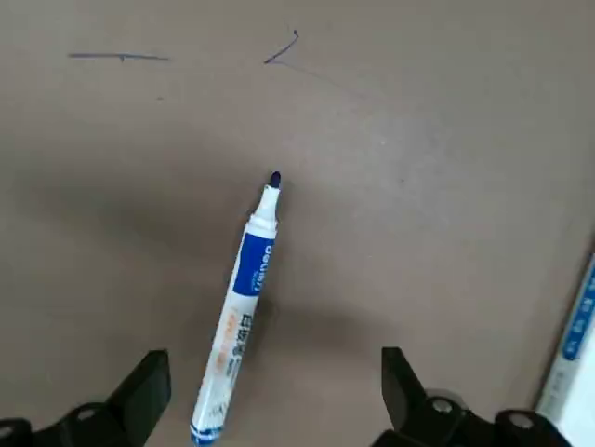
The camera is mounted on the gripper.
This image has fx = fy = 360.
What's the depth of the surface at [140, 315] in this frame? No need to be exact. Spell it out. Eighteen centimetres.
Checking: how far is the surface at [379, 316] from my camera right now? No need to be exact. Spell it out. Eighteen centimetres.
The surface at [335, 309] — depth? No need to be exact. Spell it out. Eighteen centimetres.
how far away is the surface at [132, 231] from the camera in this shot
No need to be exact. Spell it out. Seventeen centimetres.
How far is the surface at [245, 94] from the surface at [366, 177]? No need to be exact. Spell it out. Seven centimetres.
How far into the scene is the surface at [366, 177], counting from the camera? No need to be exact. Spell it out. Seventeen centimetres.
